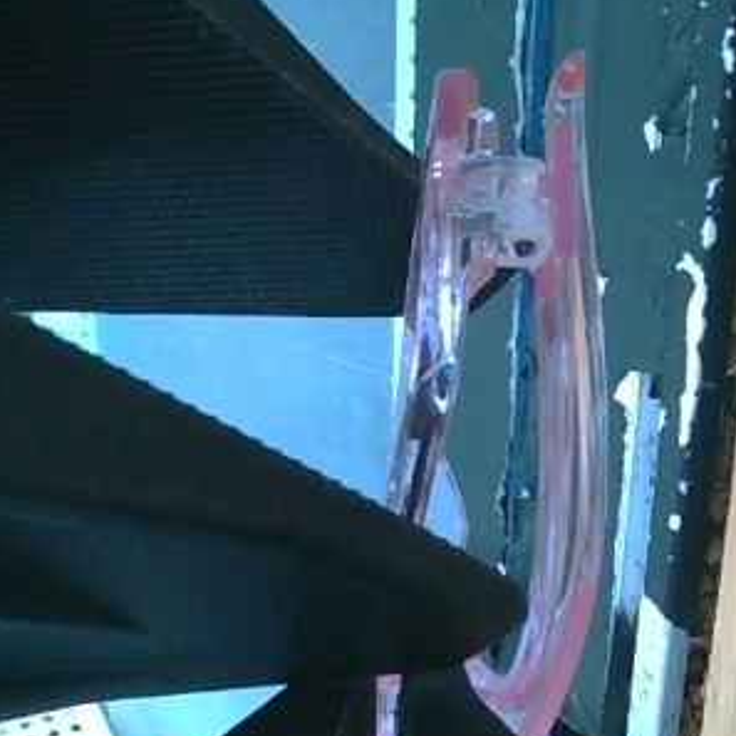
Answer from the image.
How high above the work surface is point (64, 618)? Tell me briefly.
It's 16.8 cm up.
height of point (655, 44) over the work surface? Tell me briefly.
Its height is 0.0 cm.
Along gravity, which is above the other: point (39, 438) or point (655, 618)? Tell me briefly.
Point (39, 438) is higher.
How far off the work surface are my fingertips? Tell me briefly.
I'd estimate 11.8 cm.
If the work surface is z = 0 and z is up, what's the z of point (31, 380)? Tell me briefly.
Its height is 17.1 cm.
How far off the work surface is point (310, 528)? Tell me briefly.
Its height is 15.1 cm.
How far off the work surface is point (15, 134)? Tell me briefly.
Its height is 15.4 cm.
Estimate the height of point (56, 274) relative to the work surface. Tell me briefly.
It's 14.9 cm up.
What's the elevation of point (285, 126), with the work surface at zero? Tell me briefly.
It's 12.8 cm up.
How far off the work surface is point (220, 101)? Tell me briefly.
Its height is 13.5 cm.
